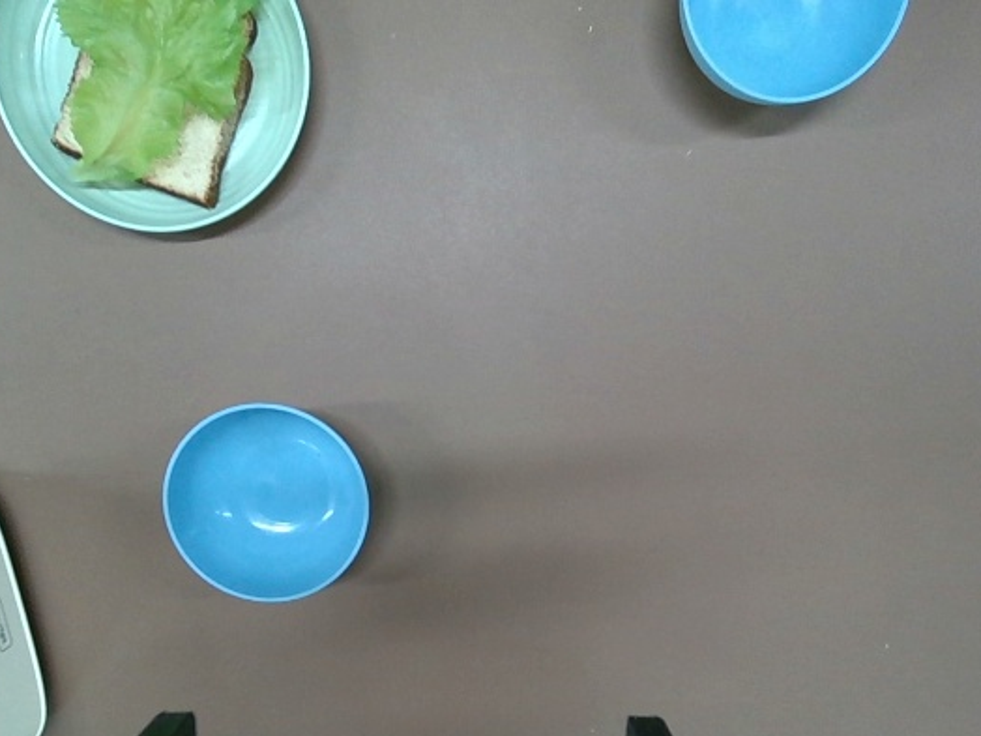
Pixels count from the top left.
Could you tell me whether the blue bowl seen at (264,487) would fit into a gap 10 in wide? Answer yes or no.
Yes.
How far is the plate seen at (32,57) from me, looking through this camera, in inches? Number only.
17.9
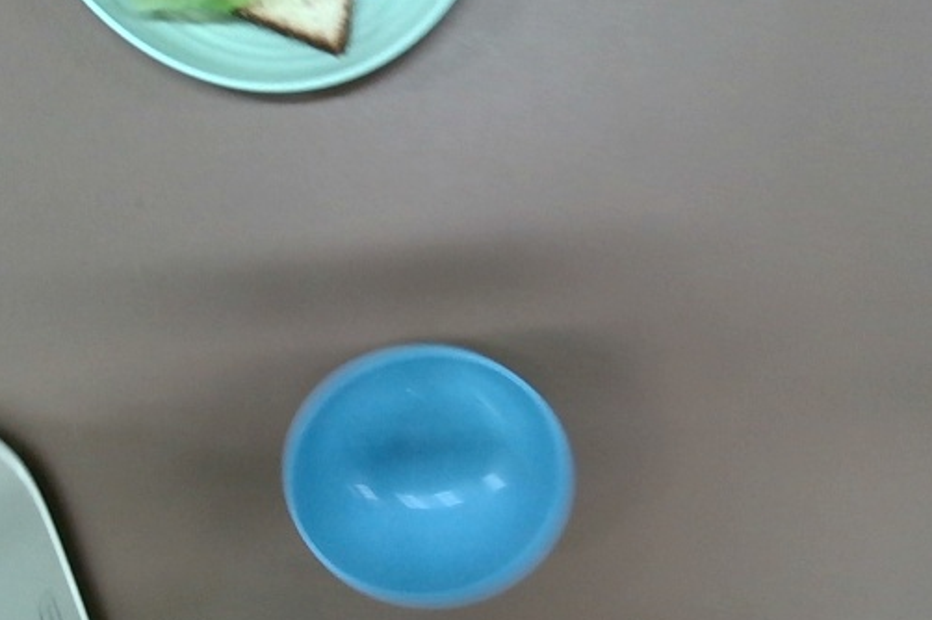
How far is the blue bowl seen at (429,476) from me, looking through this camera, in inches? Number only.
15.1
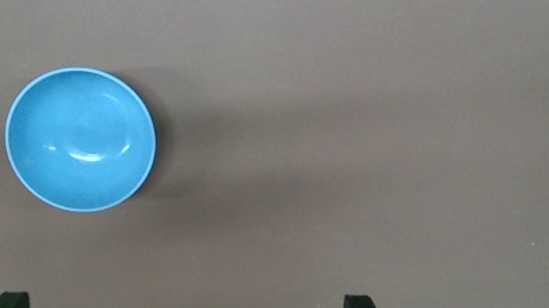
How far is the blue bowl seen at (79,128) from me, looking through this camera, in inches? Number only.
20.0
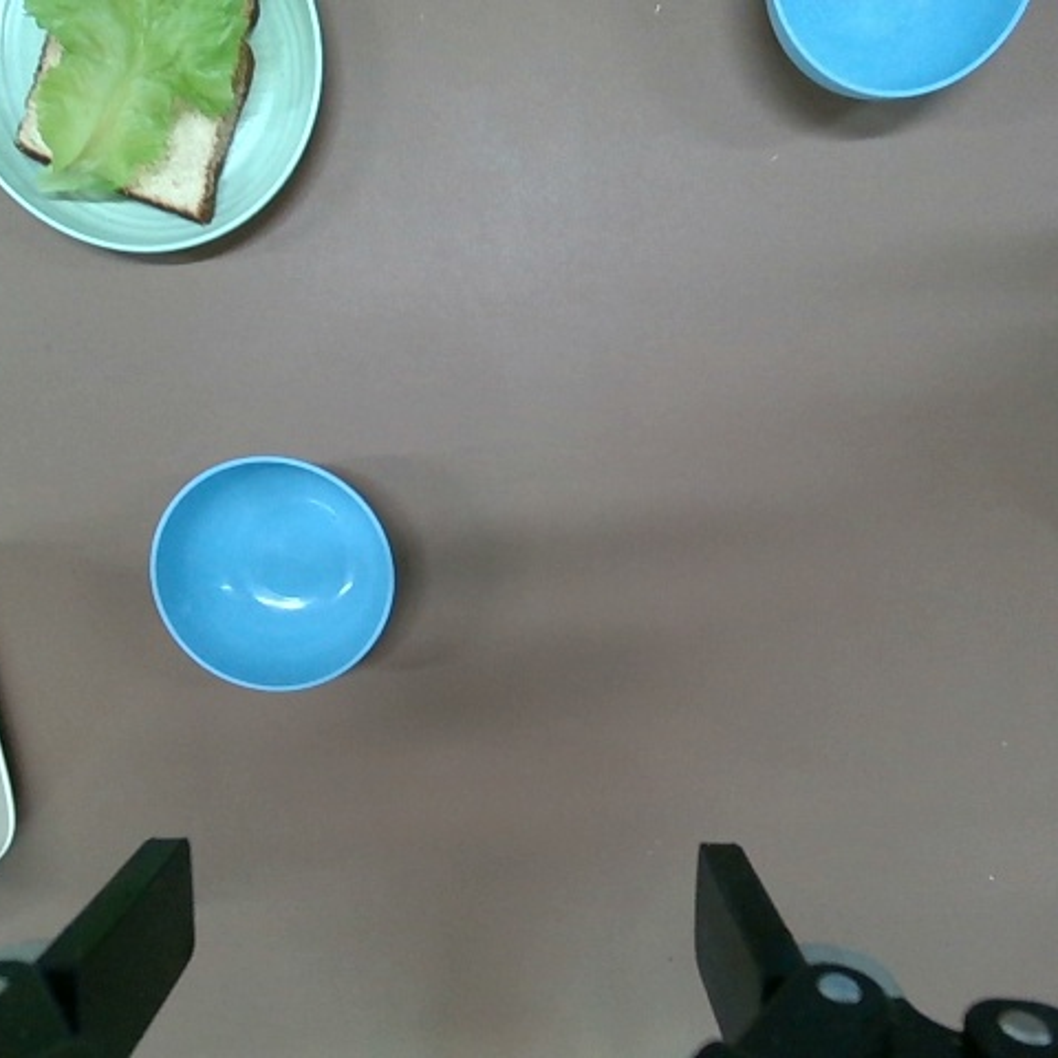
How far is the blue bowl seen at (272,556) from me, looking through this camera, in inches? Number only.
19.9
